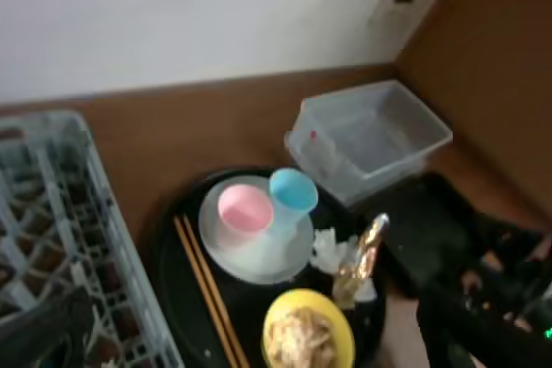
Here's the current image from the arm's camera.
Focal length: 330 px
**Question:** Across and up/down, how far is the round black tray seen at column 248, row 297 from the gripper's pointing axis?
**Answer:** Go 1.2 cm left and 28.0 cm down.

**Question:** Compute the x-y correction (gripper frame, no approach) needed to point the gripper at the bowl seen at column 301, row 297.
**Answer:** Move the gripper 6.1 cm right and 26.9 cm down.

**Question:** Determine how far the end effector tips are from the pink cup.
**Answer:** Around 36.5 cm, I'd say.

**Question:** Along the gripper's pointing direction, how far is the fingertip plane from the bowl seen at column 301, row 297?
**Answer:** Approximately 27.0 cm.

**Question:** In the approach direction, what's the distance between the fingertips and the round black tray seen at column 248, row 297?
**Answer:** About 28.1 cm, forward only.

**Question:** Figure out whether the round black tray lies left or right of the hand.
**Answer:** The round black tray? left.

